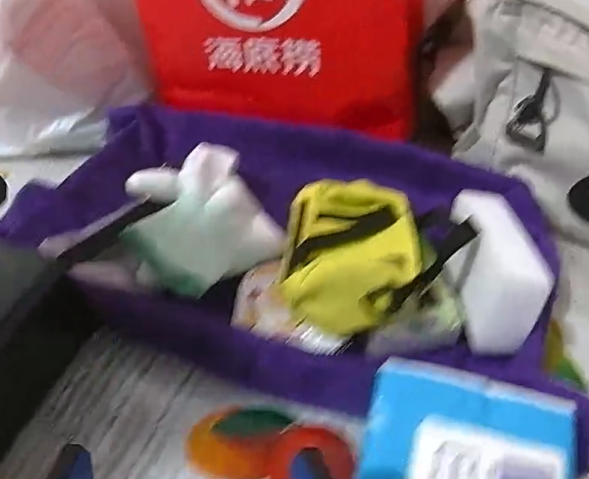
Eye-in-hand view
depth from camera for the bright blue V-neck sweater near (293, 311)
Not in view.

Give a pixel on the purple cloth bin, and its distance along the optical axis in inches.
(330, 367), 7.8 in

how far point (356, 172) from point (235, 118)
4.3 in.

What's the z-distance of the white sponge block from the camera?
7.9 in.

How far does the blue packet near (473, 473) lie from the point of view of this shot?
5.4 in.

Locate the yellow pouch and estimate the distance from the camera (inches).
(344, 257), 8.7 in

